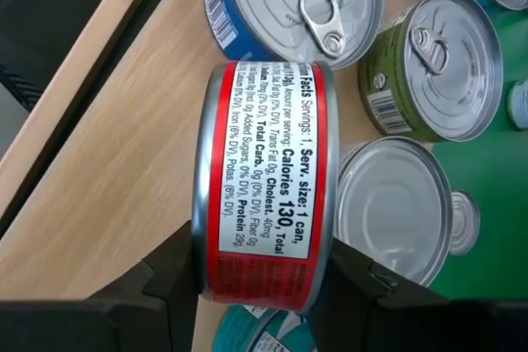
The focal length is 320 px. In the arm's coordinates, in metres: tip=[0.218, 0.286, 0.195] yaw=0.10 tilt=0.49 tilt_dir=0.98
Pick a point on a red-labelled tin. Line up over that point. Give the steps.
Red-labelled tin: pixel (266, 181)
Where the gripper would land: (208, 219)
Gap right in the picture ≈ -0.012 m, ignoring height (the point only appears right of the landing spot because of the viewpoint)
Gap up in the picture ≈ 0.017 m
Picture right, in the arm's axes = (cos(yaw), sin(yaw)) = (cos(0.10), sin(0.10)) = (0.995, 0.100)
Picture up, in the arm's axes = (-sin(yaw), cos(yaw)) = (-0.100, 0.995)
Move = gap right * picture right + gap up * picture up = -0.012 * (0.995, 0.100) + 0.017 * (-0.100, 0.995) = (-0.014, 0.016) m
Goal = tip + move = (0.218, 0.286) + (-0.014, 0.016) = (0.204, 0.302) m
Length of the move = sqrt((-0.014)^2 + 0.016^2) = 0.021 m
Lined up before moving (within 0.02 m)? 0.021 >= 0.02, so no
